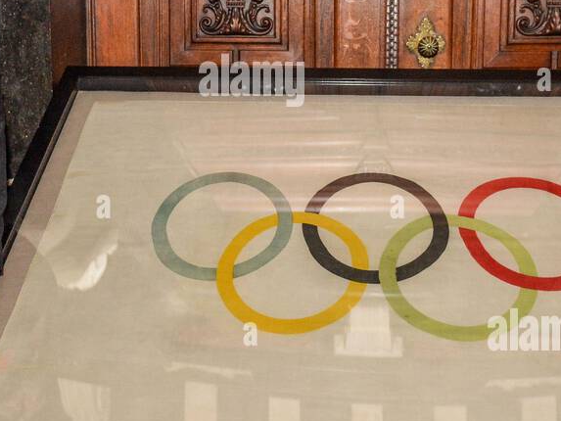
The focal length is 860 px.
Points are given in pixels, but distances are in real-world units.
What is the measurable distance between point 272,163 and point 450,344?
0.53 meters

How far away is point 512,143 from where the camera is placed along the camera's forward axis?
1819 mm

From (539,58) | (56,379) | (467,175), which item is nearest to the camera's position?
(56,379)

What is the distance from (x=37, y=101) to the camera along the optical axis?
252cm

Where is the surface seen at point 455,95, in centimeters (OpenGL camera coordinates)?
(38, 25, -189)

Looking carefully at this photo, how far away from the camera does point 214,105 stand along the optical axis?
6.25 feet

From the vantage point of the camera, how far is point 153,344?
5.05 feet

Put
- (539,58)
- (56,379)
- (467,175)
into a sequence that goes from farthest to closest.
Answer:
(539,58)
(467,175)
(56,379)

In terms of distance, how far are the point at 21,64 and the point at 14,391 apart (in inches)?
51.3

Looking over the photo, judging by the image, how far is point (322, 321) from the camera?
1562 millimetres

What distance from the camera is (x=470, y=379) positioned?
1.47 m

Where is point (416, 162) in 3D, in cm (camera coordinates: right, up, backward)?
(28, 10, -180)

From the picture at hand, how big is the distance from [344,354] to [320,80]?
654 millimetres

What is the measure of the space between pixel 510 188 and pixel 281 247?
0.48 metres

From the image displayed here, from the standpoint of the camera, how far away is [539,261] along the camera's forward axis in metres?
1.65

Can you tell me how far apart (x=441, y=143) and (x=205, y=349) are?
0.68 metres

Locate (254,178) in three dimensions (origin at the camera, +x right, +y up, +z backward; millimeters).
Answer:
(-55, 67, -1787)

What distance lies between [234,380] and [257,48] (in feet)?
4.65

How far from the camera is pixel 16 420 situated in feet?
4.71

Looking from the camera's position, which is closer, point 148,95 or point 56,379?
point 56,379

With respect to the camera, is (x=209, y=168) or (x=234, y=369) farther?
(x=209, y=168)

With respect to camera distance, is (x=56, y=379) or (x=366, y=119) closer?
(x=56, y=379)

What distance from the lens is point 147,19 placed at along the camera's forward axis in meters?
2.68
